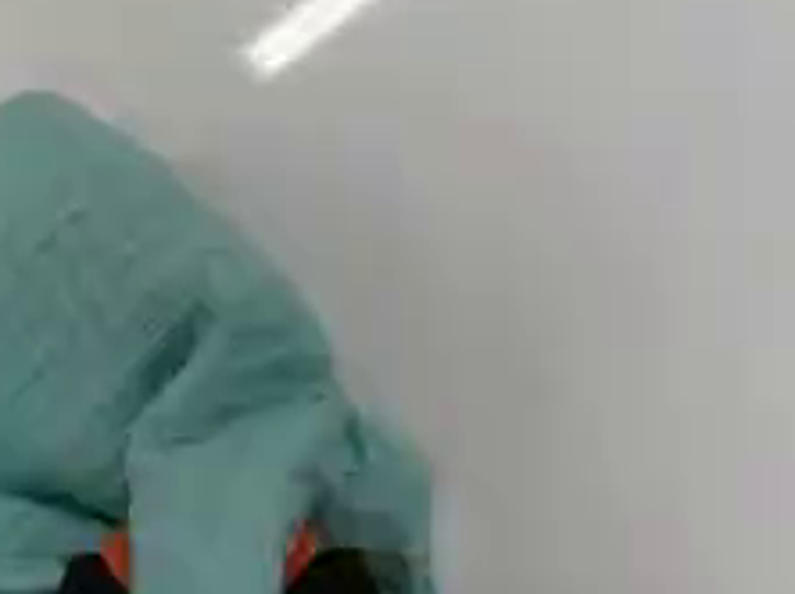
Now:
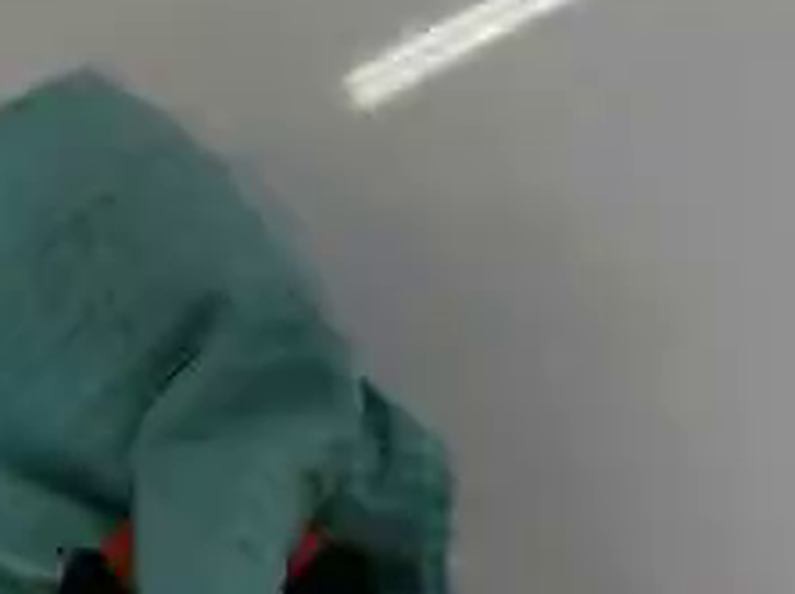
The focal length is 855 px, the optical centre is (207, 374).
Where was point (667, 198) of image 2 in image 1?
[167, 39]
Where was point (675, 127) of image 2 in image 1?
out of view
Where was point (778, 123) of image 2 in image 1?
out of view
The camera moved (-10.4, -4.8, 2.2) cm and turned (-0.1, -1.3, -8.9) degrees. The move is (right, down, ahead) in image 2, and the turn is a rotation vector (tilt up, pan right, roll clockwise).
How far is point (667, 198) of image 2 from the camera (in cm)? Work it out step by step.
Match in image 1: (167, 39)
Lens distortion: small
With the camera's turn undone = (167, 39) rotated by (0.1, 1.3, 8.9) degrees = (239, 37)
Disparity in x = 239 - 667 = -428 px
Pixels from centre = 239 - 207 = 32 px
Depth = (focal length * move right - pixels from centre * move ahead) / disparity = (855 * (-10.4) - 32 * 2.2) / (-428) = (-8892 - 70.4) / (-428) = -8962.4 / (-428) = 20.9 cm
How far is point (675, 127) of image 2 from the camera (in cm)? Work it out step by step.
Match in image 1: out of view, so can't triangulate
Depth by eye ≈ 20.9 cm
